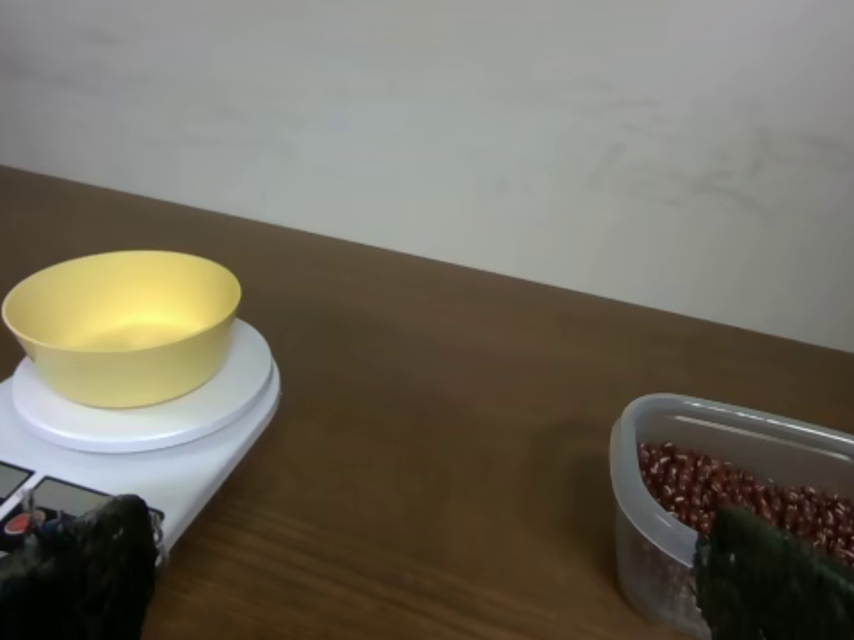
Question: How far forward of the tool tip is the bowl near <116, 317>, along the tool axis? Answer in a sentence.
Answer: The gripper's remaining advance to be level with the bowl near <116, 317> is 26.2 centimeters.

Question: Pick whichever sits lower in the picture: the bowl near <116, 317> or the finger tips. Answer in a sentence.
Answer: The finger tips are lower in the picture.

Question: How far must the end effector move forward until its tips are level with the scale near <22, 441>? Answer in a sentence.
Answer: The remaining forward travel before the fingers are even with the scale near <22, 441> is 17.2 centimeters.

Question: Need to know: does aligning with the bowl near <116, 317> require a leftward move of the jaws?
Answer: yep

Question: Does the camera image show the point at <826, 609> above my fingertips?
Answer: Nope.

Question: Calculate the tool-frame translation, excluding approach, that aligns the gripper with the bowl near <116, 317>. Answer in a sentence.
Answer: The alignment correction needed for the bowl near <116, 317> in the gripper's own frame is 20.5 centimeters to the left and 8.0 centimeters down.

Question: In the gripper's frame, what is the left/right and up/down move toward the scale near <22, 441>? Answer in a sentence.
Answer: In the gripper's frame, pointing the fingers straight at the scale near <22, 441> calls for a shift of 21.7 centimeters to the left and 11.1 centimeters down.

